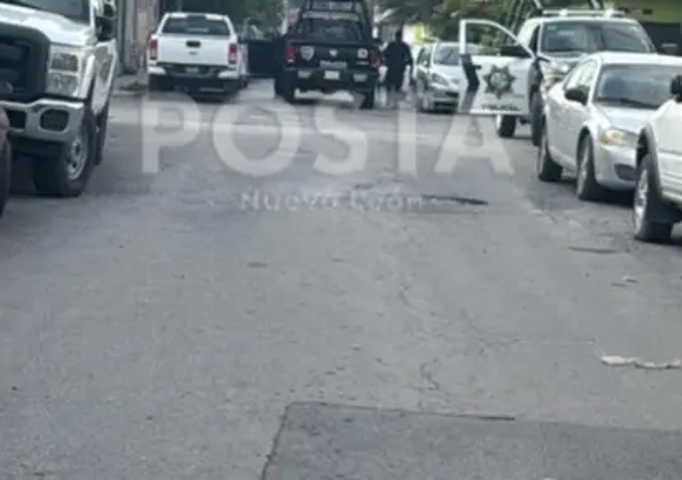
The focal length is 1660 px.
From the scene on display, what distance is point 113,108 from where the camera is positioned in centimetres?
2976

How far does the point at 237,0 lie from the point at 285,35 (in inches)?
1293

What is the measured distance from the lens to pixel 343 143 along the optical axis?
76.1 feet

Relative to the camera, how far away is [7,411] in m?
6.96

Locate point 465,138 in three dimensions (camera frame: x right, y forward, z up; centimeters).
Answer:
(196, 2609, 160)

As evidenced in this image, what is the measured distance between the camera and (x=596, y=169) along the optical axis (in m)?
16.4

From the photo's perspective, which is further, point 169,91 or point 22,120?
point 169,91

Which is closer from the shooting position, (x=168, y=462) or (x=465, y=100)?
(x=168, y=462)

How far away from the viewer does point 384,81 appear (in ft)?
141

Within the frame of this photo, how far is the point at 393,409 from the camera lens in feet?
24.2

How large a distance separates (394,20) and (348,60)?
39.6 m

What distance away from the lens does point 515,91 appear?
25.4 m

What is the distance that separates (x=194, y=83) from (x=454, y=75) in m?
5.84

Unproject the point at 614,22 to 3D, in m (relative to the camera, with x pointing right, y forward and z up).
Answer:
(4.22, 25.61, 3.35)

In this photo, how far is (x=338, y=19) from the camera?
3699 cm

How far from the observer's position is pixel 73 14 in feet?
51.7

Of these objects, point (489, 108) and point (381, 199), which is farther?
point (489, 108)

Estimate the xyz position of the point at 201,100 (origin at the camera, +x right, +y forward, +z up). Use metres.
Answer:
(-2.94, 34.84, 2.94)

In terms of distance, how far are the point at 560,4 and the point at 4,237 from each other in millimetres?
23048

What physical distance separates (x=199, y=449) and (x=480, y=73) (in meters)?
19.6

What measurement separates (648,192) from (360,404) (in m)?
6.83

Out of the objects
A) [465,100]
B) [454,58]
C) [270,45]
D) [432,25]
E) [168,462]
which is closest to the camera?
[168,462]

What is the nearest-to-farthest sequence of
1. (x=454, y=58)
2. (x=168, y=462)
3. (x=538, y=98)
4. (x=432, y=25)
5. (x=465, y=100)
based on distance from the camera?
(x=168, y=462)
(x=538, y=98)
(x=465, y=100)
(x=454, y=58)
(x=432, y=25)
